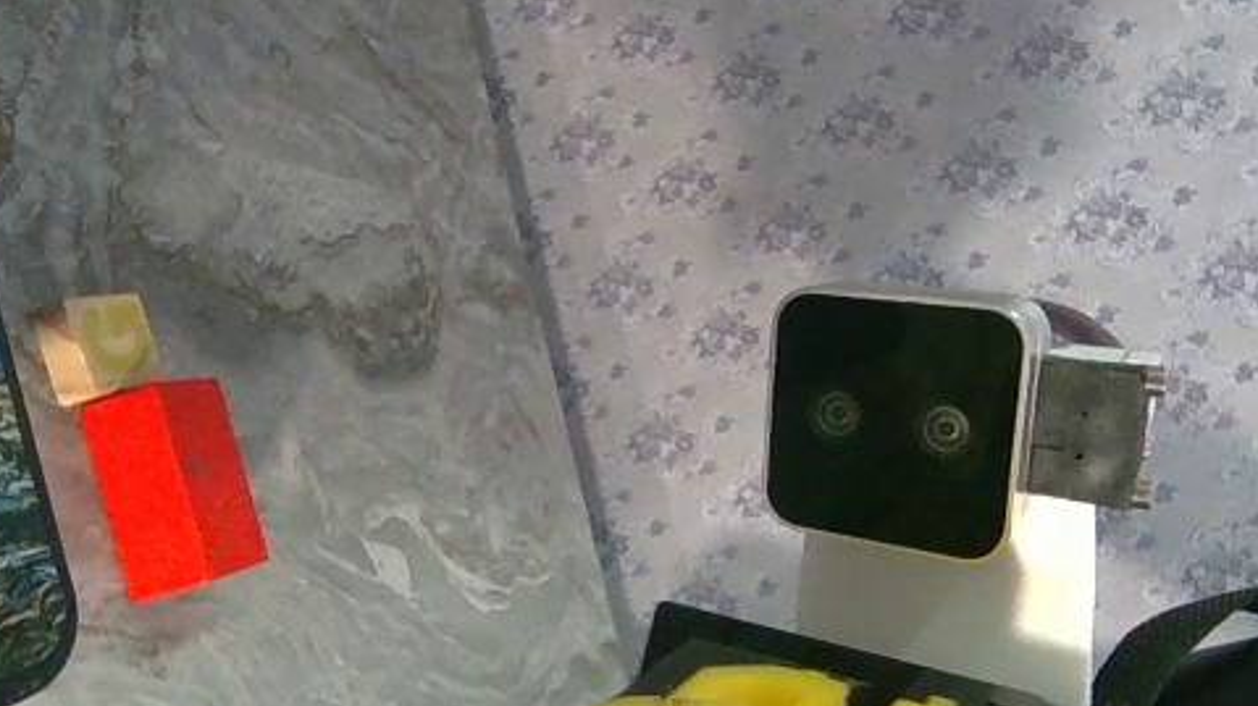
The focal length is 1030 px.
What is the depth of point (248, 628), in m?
0.34
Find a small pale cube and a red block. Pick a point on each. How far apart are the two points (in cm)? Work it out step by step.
Small pale cube: pixel (93, 337), depth ≈ 29.8 cm
Red block: pixel (164, 436), depth ≈ 29.3 cm
Gap across the image ≈ 3.7 cm
Depth gap = 29.8 − 29.3 = 0.5 cm
Total distance = √(gap across the image² + depth gap²) = √(3.7² + 0.5²) = 3.7 cm
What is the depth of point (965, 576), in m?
0.17
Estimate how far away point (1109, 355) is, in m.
0.17
